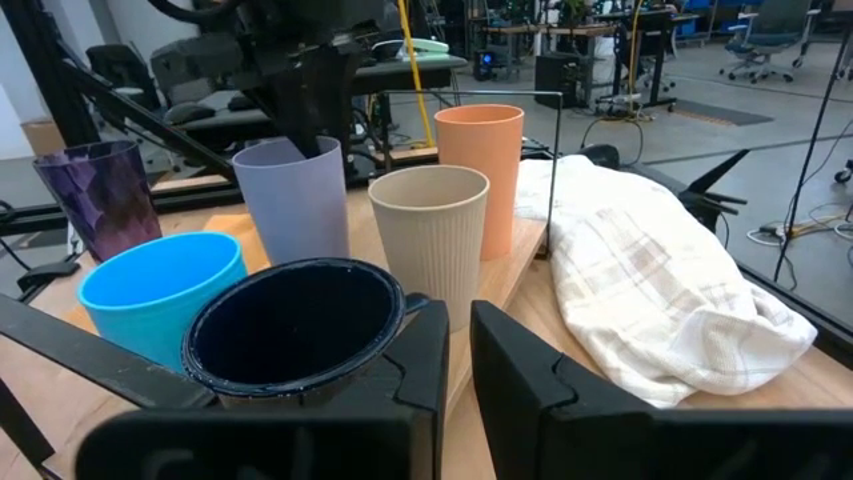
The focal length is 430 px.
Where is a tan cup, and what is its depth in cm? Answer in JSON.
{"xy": [427, 247], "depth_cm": 27.4}
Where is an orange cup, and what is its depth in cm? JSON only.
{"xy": [500, 174], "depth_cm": 36.1}
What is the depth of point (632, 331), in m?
0.33
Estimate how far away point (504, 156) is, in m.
0.35
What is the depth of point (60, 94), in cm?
58.5
